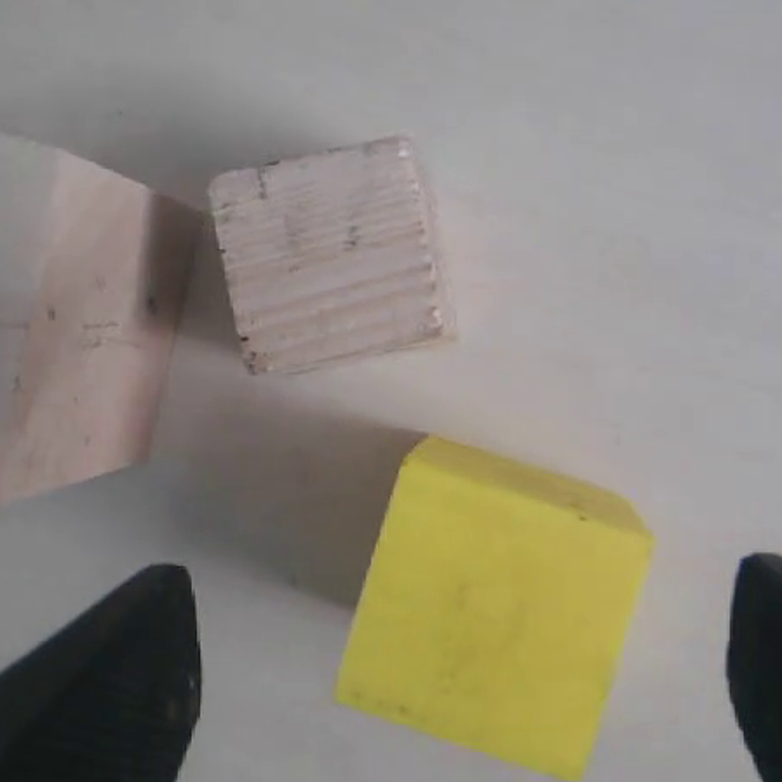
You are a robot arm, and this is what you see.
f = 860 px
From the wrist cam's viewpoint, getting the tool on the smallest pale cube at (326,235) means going up.
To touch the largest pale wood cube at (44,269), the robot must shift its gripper 0.087 m to the left, 0.032 m up and 0.080 m forward.
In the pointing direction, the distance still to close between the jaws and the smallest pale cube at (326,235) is 0.104 m.
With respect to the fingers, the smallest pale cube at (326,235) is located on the left.
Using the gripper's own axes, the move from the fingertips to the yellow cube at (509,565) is 0.012 m to the right, 0.033 m down and 0.066 m forward.
